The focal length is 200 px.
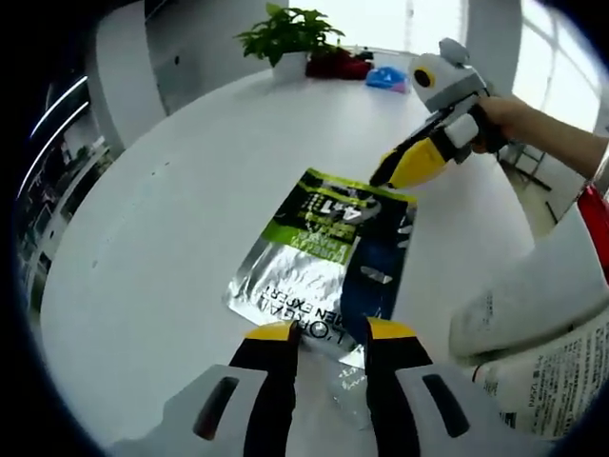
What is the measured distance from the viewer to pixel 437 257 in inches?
5.88

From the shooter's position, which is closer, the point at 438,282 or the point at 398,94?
the point at 438,282

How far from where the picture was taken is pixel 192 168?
0.251 metres

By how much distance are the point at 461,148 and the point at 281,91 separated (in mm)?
558

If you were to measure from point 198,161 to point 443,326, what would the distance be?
0.369 meters

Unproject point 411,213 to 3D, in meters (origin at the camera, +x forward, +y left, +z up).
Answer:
(0.178, -0.083, 0.020)

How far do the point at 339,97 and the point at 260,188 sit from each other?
0.365m

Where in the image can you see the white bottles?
[533, 324]

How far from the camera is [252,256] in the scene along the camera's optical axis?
15.7cm

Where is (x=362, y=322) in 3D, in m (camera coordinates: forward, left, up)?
(0.124, -0.025, -0.058)

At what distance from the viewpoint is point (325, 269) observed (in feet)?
0.486

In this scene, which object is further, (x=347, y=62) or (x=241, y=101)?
(x=347, y=62)

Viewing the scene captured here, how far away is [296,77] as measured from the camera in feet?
1.943

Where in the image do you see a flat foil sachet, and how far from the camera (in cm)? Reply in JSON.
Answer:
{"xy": [328, 252], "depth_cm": 15.7}

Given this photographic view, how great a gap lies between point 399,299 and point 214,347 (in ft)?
0.451

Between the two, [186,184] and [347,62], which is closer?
[186,184]

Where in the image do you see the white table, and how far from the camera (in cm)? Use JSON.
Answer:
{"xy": [171, 238], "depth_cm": 17.1}

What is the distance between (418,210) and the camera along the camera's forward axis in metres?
0.180

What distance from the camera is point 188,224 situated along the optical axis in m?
0.182

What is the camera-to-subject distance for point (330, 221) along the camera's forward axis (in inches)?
6.89
